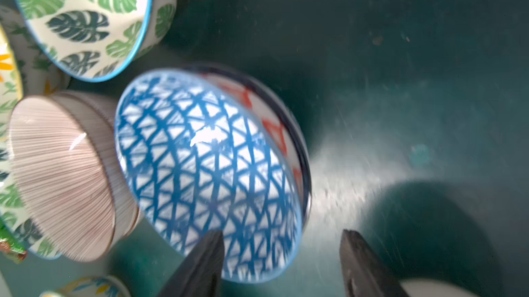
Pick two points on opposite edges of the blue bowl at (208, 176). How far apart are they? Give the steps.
Physical size ~ 11.5 cm
Opposite edges: (139, 76), (275, 276)
Apparent size = sqrt((275 - 139)**2 + (276 - 76)**2) = 242 px
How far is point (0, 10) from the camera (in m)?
0.181
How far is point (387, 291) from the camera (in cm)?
6.4
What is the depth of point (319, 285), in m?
0.198
